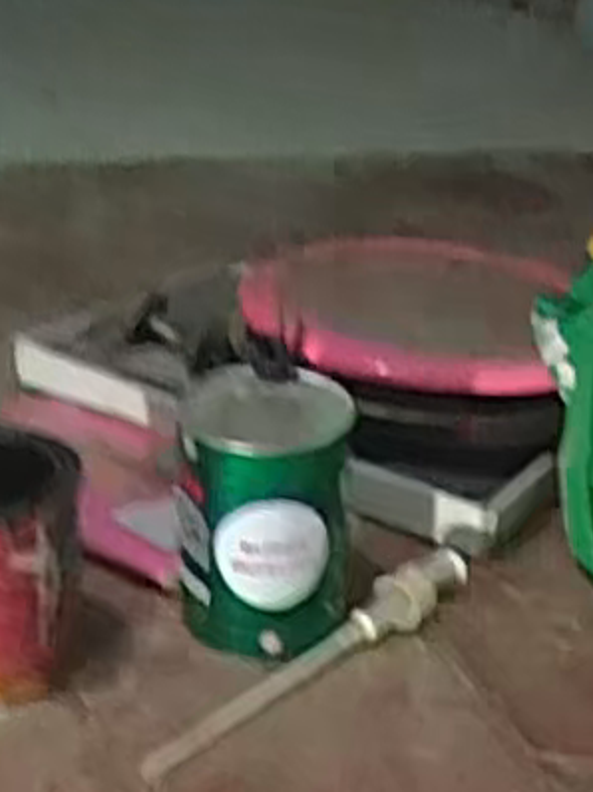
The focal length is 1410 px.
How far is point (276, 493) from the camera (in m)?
0.759
